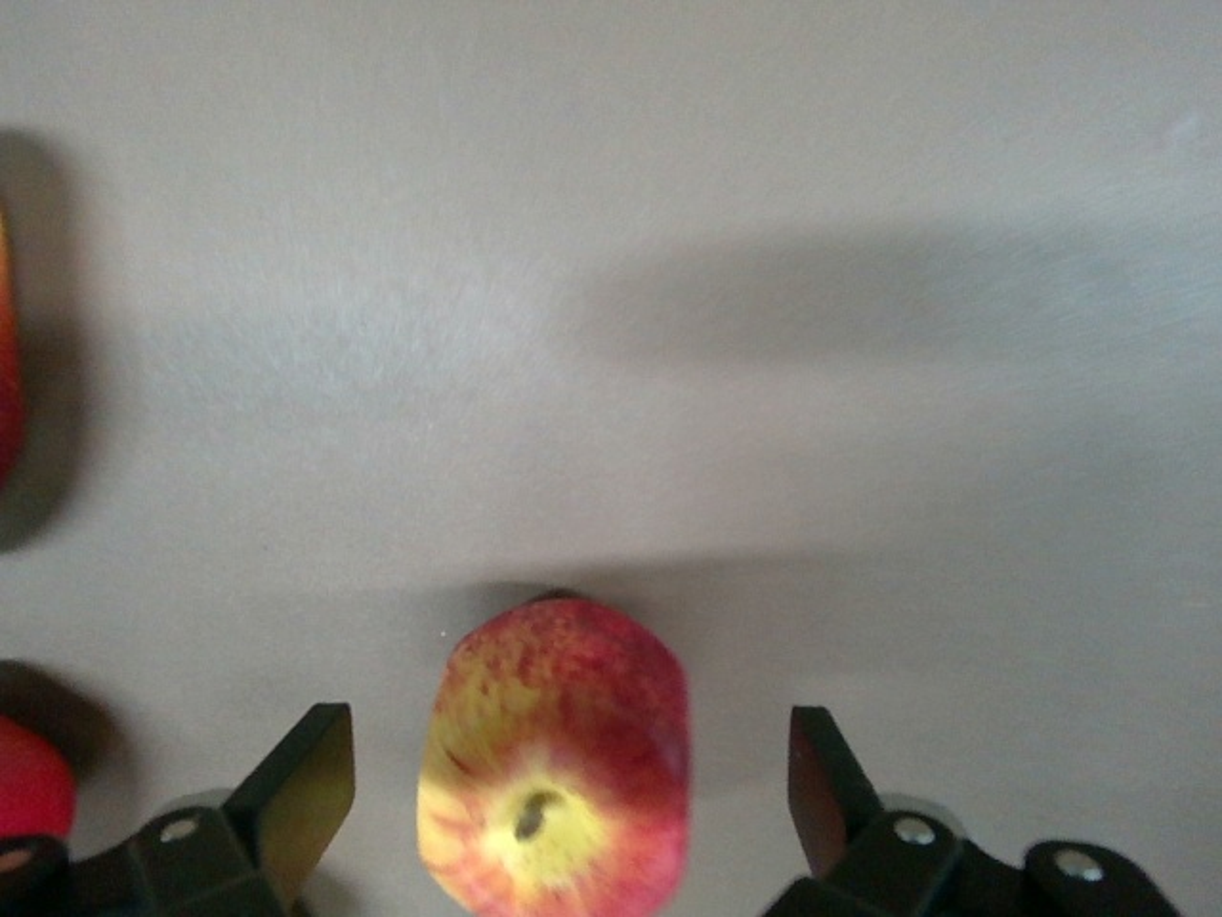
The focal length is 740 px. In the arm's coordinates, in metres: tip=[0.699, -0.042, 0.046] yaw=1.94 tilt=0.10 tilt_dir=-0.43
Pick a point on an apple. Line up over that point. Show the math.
Apple: pixel (558, 746)
Going straight down, the gripper lands at: (570, 746)
Offset right in the picture ~ 0.000 m
Offset up in the picture ~ 0.009 m
Picture right, in the arm's axes = (cos(yaw), sin(yaw)) = (cos(1.94), sin(1.94)) = (-0.361, 0.933)
Picture up, in the arm's axes = (-sin(yaw), cos(yaw)) = (-0.933, -0.361)
Move = offset right * picture right + offset up * picture up = 0.000 * (-0.361, 0.933) + 0.009 * (-0.933, -0.361) = (-0.008, -0.003) m
Target = tip + move = (0.699, -0.042) + (-0.008, -0.003) = (0.691, -0.045) m
Length of the move = sqrt((-0.008)**2 + (-0.003)**2) = 0.009 m
Lined up to begin with (within 0.02 m)? 0.009 < 0.02, so yes
